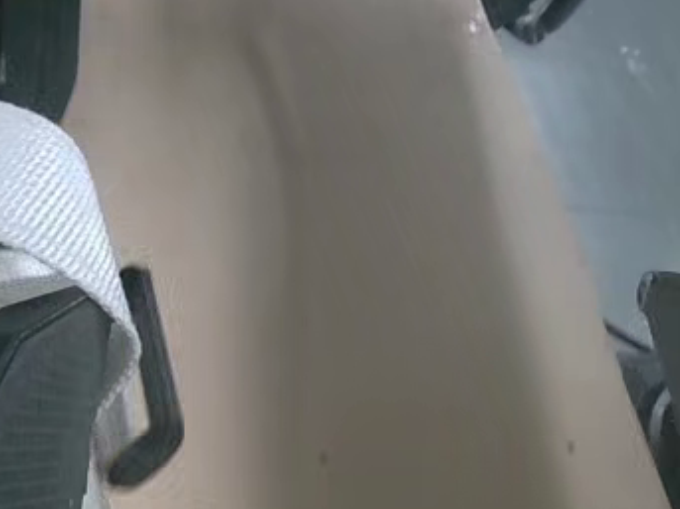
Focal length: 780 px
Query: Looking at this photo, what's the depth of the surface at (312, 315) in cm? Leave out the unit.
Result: 20.6
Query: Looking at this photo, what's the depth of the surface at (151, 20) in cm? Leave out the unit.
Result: 23.8
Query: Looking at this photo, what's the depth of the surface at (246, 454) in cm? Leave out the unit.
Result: 17.7
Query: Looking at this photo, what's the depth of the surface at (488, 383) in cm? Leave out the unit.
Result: 22.1
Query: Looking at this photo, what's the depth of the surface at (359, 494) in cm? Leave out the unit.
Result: 18.4
